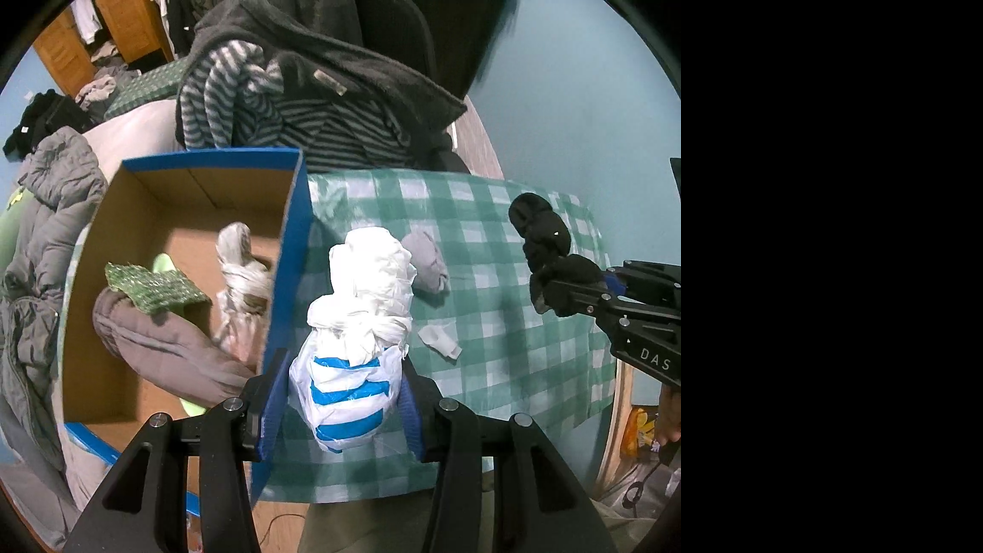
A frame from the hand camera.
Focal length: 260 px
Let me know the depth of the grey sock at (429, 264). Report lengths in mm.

236

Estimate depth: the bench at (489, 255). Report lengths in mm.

294

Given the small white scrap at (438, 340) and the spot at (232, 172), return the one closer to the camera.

spot at (232, 172)

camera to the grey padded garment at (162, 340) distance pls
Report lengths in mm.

185

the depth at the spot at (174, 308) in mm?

215

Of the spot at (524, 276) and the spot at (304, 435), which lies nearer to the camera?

spot at (304, 435)

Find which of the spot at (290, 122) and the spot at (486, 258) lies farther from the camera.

spot at (290, 122)

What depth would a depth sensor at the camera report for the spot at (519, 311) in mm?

277

